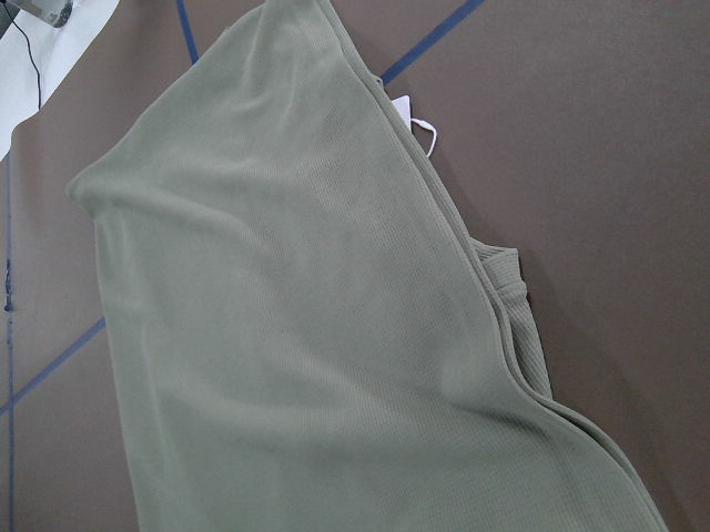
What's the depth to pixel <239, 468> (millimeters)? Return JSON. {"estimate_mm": 343}
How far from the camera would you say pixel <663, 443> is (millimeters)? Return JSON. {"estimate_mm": 216}
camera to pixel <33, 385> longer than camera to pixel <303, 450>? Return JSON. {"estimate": true}
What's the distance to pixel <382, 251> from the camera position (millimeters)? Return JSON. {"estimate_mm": 320}
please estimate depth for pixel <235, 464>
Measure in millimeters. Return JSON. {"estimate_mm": 346}
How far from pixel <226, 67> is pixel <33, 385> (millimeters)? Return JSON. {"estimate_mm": 400}
